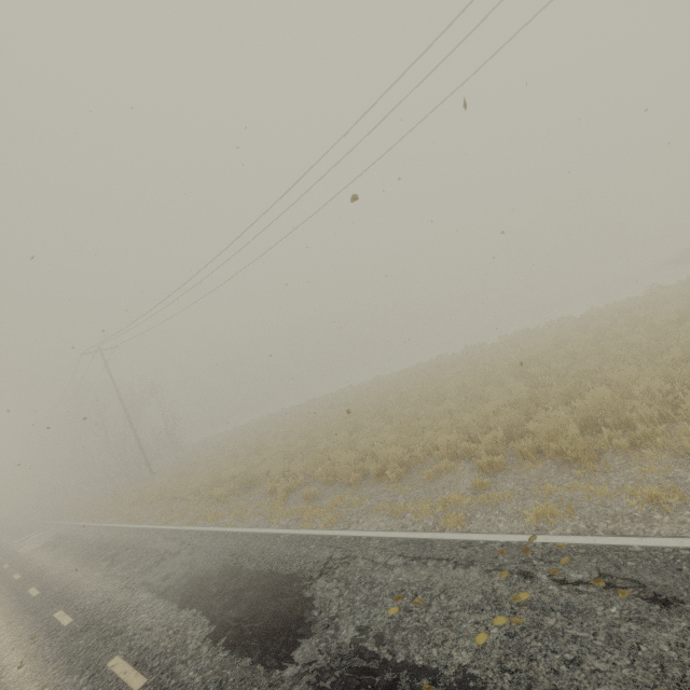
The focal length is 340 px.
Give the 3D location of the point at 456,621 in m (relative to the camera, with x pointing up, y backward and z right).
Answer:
(-3.22, -4.01, 1.30)

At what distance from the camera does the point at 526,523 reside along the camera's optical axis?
17.7 ft

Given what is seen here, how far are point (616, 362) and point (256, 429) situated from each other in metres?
27.1

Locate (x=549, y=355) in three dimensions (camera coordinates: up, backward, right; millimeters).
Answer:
(-416, -14023, 8305)

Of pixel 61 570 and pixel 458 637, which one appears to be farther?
pixel 61 570

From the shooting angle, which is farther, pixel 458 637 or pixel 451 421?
pixel 451 421

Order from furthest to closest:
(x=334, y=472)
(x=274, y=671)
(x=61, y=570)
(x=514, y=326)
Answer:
(x=514, y=326) > (x=61, y=570) > (x=334, y=472) > (x=274, y=671)

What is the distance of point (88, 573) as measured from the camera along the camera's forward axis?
11.3m

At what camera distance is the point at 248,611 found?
5781 mm

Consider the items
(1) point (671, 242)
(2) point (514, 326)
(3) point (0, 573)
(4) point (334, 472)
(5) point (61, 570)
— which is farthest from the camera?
(1) point (671, 242)

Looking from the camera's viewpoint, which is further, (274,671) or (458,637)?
(274,671)

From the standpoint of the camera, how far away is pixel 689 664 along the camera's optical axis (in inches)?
109

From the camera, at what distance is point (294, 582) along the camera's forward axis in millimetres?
6086

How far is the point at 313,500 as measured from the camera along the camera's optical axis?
10.0 m

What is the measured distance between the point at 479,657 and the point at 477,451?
4872 mm

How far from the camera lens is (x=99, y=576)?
1054 cm

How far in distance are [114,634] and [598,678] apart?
8.29 m

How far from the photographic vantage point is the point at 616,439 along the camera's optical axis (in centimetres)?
644

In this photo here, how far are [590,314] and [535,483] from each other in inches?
614

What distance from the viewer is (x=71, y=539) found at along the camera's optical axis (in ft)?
58.8
